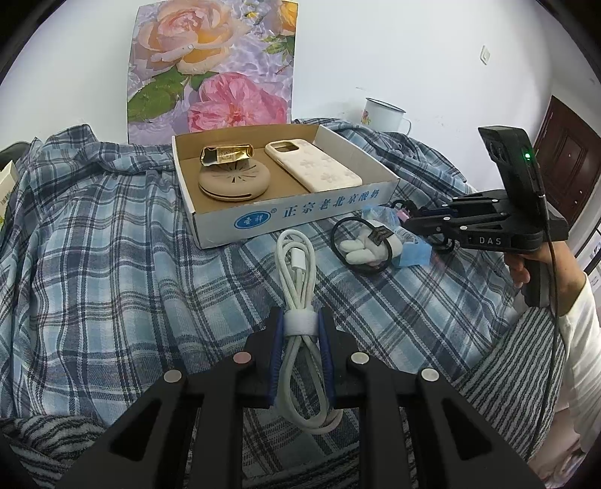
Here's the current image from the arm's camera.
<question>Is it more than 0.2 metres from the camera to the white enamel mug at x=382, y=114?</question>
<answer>yes</answer>
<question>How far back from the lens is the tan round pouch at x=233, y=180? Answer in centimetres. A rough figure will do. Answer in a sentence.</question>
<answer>Along the camera's viewing axis, the tan round pouch at x=233, y=180 is 23 centimetres out.</answer>
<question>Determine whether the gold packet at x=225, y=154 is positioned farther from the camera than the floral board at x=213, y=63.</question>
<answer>no</answer>
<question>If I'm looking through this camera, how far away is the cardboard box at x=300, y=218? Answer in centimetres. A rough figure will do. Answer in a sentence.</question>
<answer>Along the camera's viewing axis, the cardboard box at x=300, y=218 is 21 centimetres out.</answer>
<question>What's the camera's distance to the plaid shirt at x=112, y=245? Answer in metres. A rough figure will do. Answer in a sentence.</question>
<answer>The plaid shirt at x=112, y=245 appears at a camera distance of 0.16 metres.</answer>
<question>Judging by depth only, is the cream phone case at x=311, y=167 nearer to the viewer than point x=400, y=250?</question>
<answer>no</answer>
